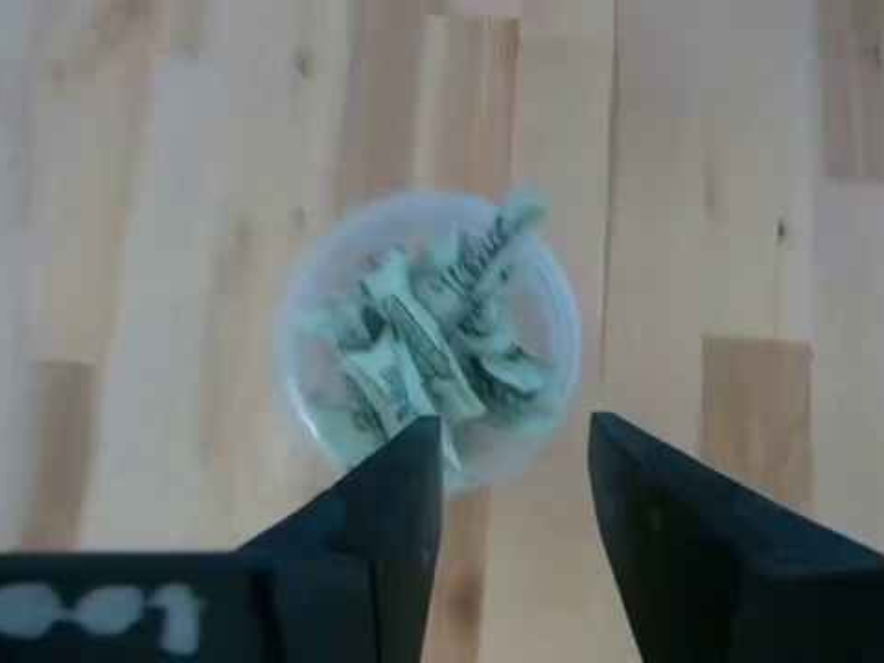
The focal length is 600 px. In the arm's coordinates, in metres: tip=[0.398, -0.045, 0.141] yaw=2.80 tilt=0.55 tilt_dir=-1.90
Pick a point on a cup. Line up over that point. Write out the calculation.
Cup: at (426, 341)
Going straight down, the gripper lands at: (502, 450)
Offset right in the picture: about -0.025 m
Offset up in the picture: about 0.034 m
Picture right, in the arm's axes = (cos(yaw), sin(yaw)) = (cos(2.80), sin(2.80)) = (-0.942, 0.335)
Picture up, in the arm's axes = (-sin(yaw), cos(yaw)) = (-0.335, -0.942)
Move = offset right * picture right + offset up * picture up = -0.025 * (-0.942, 0.335) + 0.034 * (-0.335, -0.942) = (0.012, -0.040) m
New position = tip + move = (0.398, -0.045) + (0.012, -0.040) = (0.410, -0.085) m
Length of the move = sqrt(0.012^2 + (-0.040)^2) = 0.042 m
Lined up before moving (within 0.02 m)? 0.042 >= 0.02, so no
